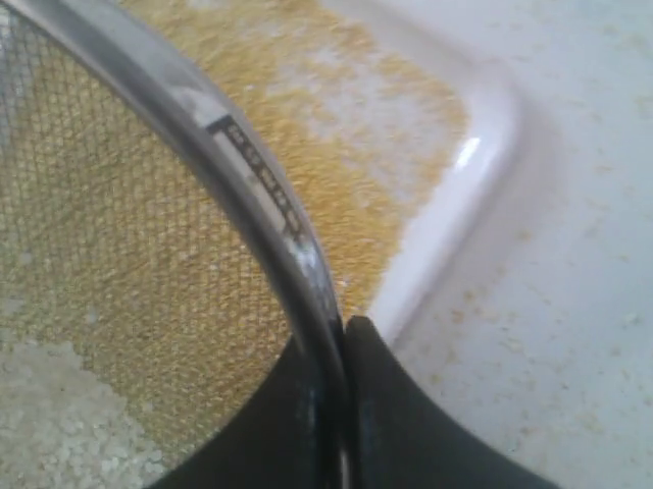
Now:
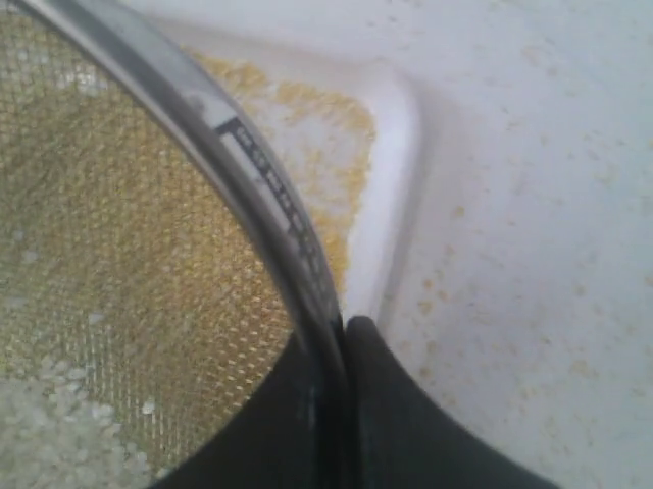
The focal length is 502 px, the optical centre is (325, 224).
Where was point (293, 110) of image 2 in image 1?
[391, 85]
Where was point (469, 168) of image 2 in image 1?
[545, 193]
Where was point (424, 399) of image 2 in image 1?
on the gripper
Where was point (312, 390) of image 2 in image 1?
on the gripper
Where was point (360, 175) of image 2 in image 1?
[436, 169]
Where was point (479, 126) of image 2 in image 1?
[567, 155]
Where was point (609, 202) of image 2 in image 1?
out of view
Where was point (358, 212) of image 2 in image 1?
[424, 204]
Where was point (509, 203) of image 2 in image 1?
[573, 239]
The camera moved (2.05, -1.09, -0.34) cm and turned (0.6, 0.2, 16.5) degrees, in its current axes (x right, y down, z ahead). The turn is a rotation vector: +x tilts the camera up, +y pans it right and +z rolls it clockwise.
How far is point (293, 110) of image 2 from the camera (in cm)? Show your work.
In image 1: (391, 85)
Lens distortion: small
With the camera's turn undone = (391, 85) rotated by (-0.6, -0.2, -16.5) degrees = (348, 78)
Parallax in x = 348 - 293 = 55 px
Pixels from centre = 348 - 325 = 23 px
Depth = (focal length * move right - pixels from centre * move ahead) / parallax = (502 * 2.05 - 23 * (-0.34)) / 55 = (1029.1 - (-7.82)) / 55 = 1036.92 / 55 = 18.9 cm
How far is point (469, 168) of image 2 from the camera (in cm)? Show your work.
In image 1: (545, 193)
Lens distortion: small
With the camera's turn undone = (545, 193) rotated by (-0.6, -0.2, -16.5) degrees = (526, 137)
Parallax in x = 526 - 469 = 57 px
Pixels from centre = 526 - 325 = 201 px
Depth = (focal length * move right - pixels from centre * move ahead) / parallax = (502 * 2.05 - 201 * (-0.34)) / 57 = (1029.1 - (-68.34)) / 57 = 1097.44 / 57 = 19.3 cm
